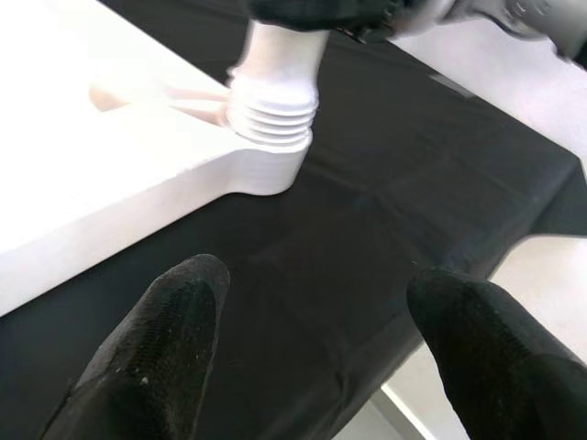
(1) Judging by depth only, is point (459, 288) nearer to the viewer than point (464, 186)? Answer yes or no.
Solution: Yes.
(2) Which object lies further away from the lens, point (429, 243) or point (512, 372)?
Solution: Point (429, 243).
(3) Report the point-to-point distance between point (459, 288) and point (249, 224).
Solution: 18cm.
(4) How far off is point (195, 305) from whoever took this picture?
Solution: 8cm.
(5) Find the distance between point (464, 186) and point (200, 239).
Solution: 27cm.
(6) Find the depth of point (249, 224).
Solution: 24cm.
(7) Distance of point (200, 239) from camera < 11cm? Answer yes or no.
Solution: No.
